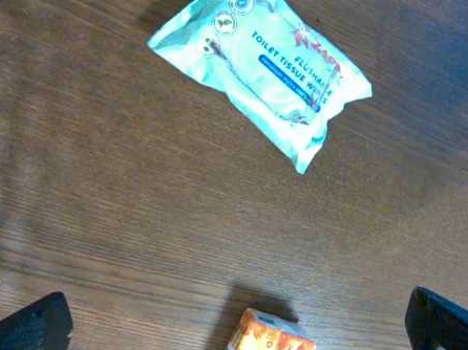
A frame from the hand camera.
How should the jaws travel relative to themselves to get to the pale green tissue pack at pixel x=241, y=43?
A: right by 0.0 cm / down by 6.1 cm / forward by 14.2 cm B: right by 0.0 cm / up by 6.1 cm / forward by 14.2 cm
B
